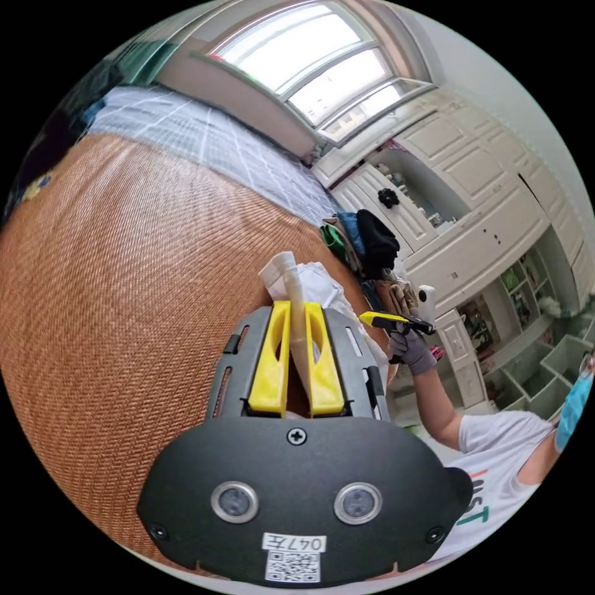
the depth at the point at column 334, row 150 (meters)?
2.680 meters
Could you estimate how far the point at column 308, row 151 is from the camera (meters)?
2.977 meters
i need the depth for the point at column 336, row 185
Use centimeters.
282.0 centimeters
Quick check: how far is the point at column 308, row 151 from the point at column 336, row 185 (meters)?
1.228 meters
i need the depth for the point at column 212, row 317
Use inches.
13.4 inches
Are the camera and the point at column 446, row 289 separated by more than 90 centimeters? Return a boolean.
True
